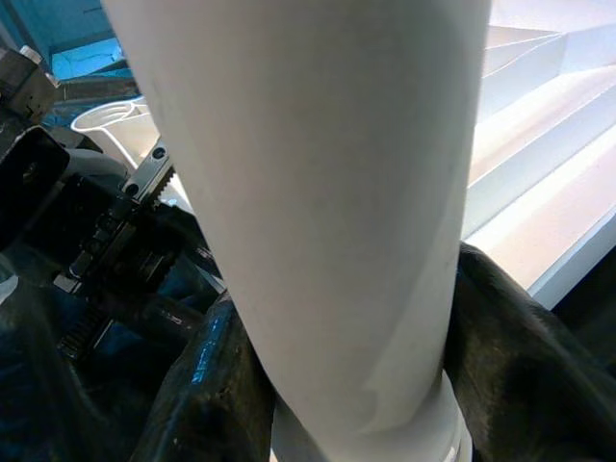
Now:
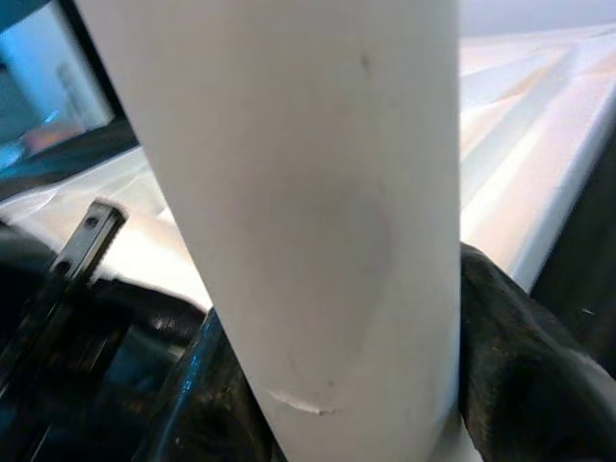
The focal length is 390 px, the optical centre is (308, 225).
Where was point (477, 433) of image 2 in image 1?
on the gripper
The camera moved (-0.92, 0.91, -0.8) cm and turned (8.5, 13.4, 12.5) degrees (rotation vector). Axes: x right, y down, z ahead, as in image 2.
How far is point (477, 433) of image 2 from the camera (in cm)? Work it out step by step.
Same point in image 1: it moves with the camera, so can't triangulate
Depth ≈ 6.4 cm
